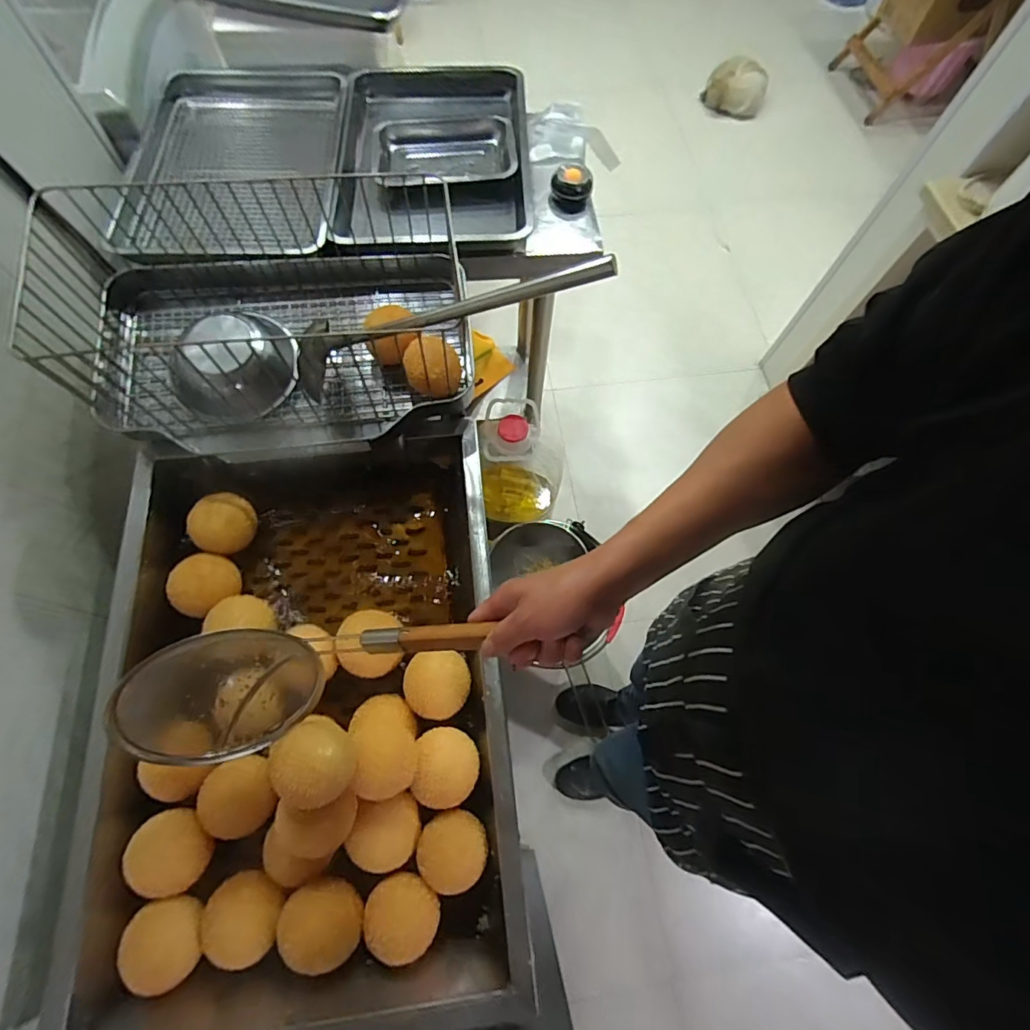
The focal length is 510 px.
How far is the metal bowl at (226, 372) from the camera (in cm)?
69.8
